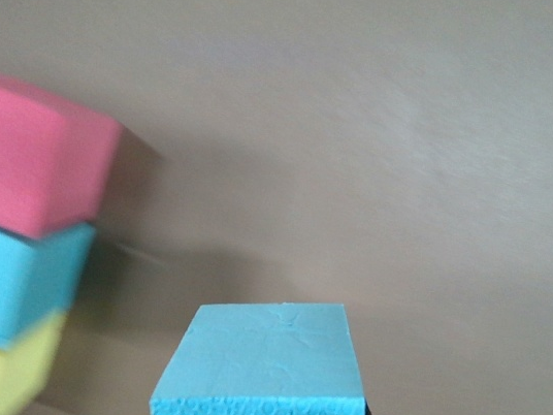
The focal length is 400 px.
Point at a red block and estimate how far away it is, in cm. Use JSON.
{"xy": [38, 151], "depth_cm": 17.3}
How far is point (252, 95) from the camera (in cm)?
22.5
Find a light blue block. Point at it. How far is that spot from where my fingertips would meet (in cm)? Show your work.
Where the fingertips would meet: pixel (270, 391), depth ≈ 16.4 cm
Light blue block: pixel (258, 400), depth ≈ 10.4 cm
Forward = object depth − fingertip depth = 10.4 − 16.4 = -6.0 cm
Right of the fingertips ≈ 0.1 cm
Down from the fingertips ≈ -2.0 cm
Distance = √(forward² + right² + down²) = √((-6.0)² + 0.1² + (-2.0)²) = 6.3 cm
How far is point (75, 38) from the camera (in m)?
0.217
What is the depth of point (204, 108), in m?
0.227
